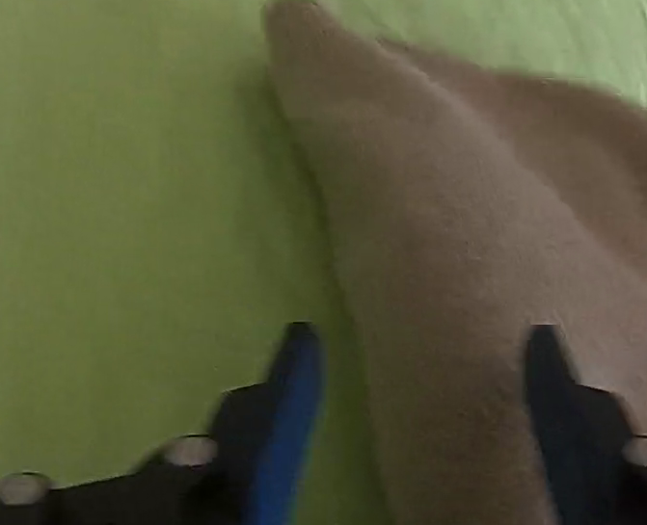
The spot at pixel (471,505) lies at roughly 13 cm from the camera.
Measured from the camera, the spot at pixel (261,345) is 19 cm away.
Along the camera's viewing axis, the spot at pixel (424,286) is 16 cm out.
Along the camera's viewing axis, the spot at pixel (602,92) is 24 cm out.
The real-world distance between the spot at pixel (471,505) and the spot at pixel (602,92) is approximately 20 cm.
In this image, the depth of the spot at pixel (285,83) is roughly 23 cm.
